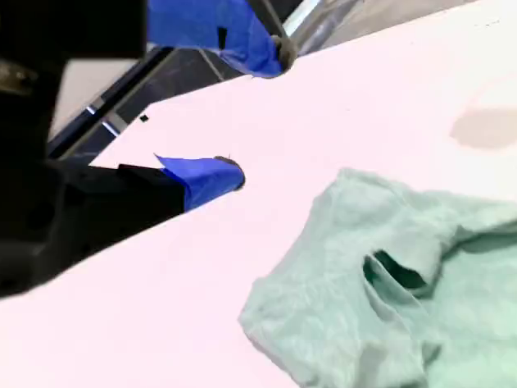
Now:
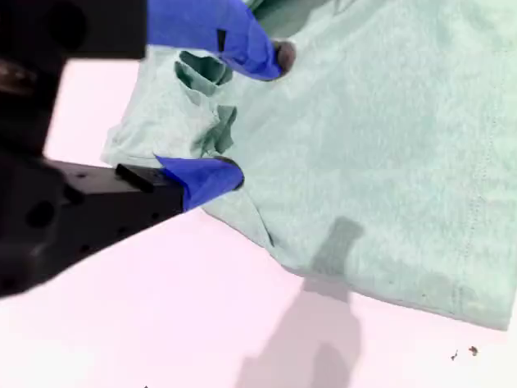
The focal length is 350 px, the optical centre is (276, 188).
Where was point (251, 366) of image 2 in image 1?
out of view
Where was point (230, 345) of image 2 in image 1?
out of view
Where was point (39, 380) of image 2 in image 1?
out of view
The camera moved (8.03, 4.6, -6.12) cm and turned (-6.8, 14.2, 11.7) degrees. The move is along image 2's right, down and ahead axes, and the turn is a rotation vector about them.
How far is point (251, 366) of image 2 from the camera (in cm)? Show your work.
In image 1: out of view, so can't triangulate
Estimated depth ≈ 18.7 cm
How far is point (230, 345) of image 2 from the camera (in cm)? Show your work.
In image 1: out of view, so can't triangulate
Estimated depth ≈ 19.8 cm
